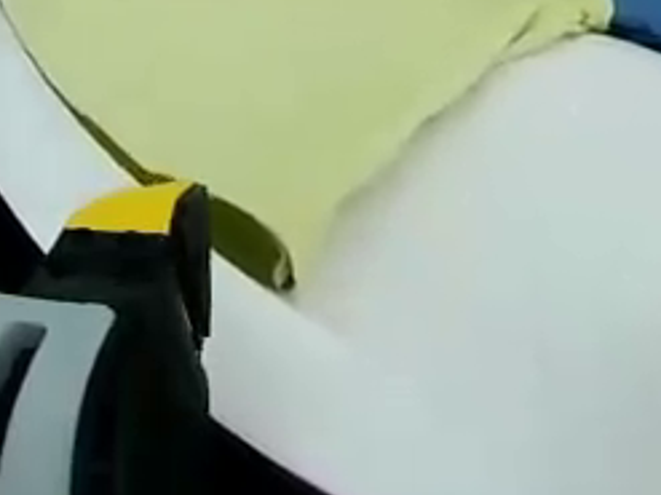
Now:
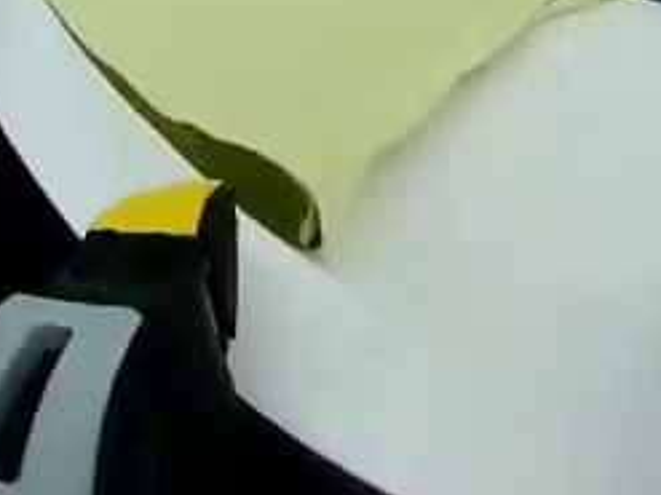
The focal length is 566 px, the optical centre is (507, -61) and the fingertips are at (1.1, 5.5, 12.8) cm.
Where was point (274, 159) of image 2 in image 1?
[244, 208]
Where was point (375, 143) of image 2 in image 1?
[344, 186]
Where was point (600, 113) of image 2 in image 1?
[561, 153]
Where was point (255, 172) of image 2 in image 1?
[227, 219]
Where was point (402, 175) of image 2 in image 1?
[372, 217]
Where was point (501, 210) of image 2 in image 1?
[465, 249]
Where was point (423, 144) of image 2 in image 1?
[392, 187]
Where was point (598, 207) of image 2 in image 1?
[559, 244]
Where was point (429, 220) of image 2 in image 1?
[402, 260]
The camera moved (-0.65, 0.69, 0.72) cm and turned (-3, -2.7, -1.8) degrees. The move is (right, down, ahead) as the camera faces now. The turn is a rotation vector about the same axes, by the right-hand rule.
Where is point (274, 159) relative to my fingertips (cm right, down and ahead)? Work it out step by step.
Same point in image 1: (244, 208)
Lens distortion: too large to triangulate
Estimated depth ≈ 14.4 cm
Right of the camera ≈ -6.7 cm
Down from the camera ≈ 6.3 cm
Offset = (right, down, depth) - fingertips = (-6.7, 6.3, 14.4) - (1.1, 5.5, 12.8) = (-7.8, 0.8, 1.6) cm
Between the fingers? no
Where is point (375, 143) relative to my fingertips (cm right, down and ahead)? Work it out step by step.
Same point in image 1: (344, 186)
Lens distortion: too large to triangulate
Estimated depth ≈ 15.9 cm
Right of the camera ≈ -4.0 cm
Down from the camera ≈ 6.1 cm
Offset = (right, down, depth) - fingertips = (-4.0, 6.1, 15.9) - (1.1, 5.5, 12.8) = (-5.1, 0.6, 3.1) cm
Between the fingers? no
